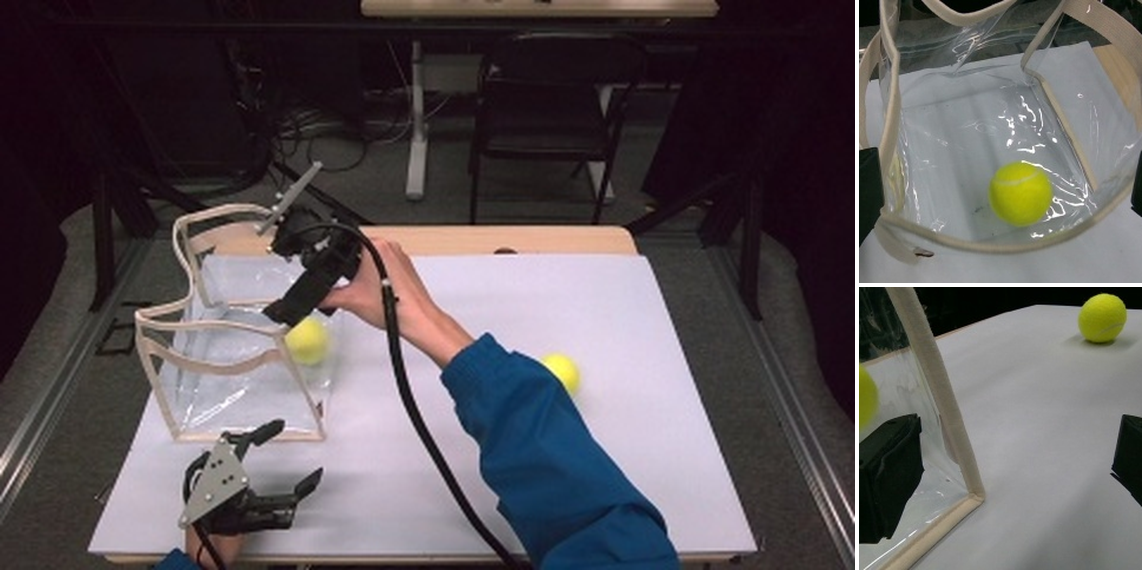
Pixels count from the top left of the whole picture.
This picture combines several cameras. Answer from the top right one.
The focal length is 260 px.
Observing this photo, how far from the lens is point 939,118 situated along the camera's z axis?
366 millimetres

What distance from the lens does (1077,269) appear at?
302mm

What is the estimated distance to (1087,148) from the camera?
0.372m

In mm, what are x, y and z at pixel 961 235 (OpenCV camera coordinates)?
(-46, 111, 302)

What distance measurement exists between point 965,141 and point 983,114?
4.9 cm

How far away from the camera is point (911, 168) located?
0.331m

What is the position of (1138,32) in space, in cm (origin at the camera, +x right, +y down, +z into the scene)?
(13.8, -10.9, 26.4)

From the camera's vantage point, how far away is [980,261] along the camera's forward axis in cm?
29.2

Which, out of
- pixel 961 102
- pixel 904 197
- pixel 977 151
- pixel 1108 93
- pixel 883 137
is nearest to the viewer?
pixel 883 137

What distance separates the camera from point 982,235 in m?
0.305

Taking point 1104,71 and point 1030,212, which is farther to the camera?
point 1104,71

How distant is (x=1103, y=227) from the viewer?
327mm

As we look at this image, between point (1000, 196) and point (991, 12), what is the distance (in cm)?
17.2

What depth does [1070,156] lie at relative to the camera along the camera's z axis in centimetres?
36.4

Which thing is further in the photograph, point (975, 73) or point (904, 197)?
point (975, 73)

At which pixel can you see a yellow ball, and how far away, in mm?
(1020, 193), 262 mm

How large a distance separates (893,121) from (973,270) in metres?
0.232

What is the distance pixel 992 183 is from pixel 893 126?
174mm
